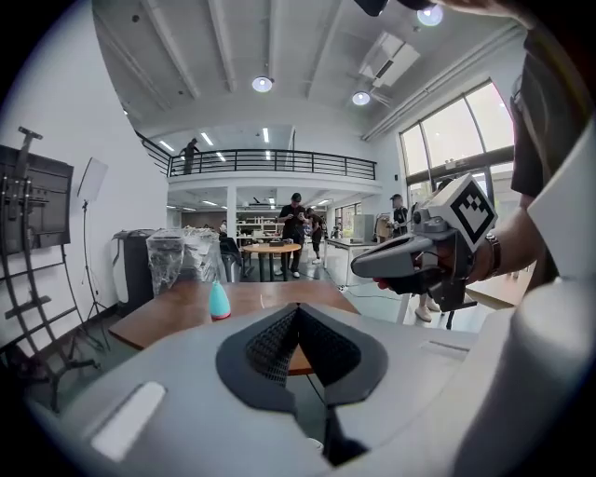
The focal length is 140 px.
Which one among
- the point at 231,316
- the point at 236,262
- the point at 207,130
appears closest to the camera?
the point at 231,316

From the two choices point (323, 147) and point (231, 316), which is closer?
point (231, 316)

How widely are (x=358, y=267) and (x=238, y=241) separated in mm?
4353

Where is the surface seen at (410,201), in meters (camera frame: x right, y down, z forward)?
(3.616, -1.048, 3.764)

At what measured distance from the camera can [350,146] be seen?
4692 millimetres

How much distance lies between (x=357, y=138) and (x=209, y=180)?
5529 millimetres

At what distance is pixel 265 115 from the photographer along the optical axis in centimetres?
396.6

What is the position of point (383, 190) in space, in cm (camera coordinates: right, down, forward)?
(308.0, -157.9, 450.6)

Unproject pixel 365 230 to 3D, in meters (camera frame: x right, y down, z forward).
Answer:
(2.571, -0.138, 5.038)

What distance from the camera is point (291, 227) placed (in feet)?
8.650

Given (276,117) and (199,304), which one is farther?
(276,117)

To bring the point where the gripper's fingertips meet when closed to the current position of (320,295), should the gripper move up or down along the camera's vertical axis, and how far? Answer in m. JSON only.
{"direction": "down", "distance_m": 0.258}

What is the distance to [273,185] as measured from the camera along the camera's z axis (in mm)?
3955

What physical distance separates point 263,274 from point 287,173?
3.049 m

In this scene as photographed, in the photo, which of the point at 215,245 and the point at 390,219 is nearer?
the point at 215,245

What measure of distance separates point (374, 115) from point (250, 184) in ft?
17.960

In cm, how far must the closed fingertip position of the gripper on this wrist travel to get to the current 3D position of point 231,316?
52.7

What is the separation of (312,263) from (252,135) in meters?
5.529

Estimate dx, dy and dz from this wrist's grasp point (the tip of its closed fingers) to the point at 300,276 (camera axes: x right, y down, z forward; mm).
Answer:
(43, 807, 2690)

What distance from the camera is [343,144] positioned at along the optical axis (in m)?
4.646

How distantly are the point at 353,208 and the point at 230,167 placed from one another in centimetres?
546.7

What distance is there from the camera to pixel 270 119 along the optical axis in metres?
4.040

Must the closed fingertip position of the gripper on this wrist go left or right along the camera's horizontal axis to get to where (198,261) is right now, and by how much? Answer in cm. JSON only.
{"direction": "left", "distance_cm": 81.2}

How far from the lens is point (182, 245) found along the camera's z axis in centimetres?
85.7

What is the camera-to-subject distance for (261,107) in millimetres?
3835

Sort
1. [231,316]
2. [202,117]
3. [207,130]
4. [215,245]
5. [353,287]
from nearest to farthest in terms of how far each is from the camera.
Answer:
1. [231,316]
2. [215,245]
3. [353,287]
4. [202,117]
5. [207,130]

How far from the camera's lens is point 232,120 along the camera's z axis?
3774 mm
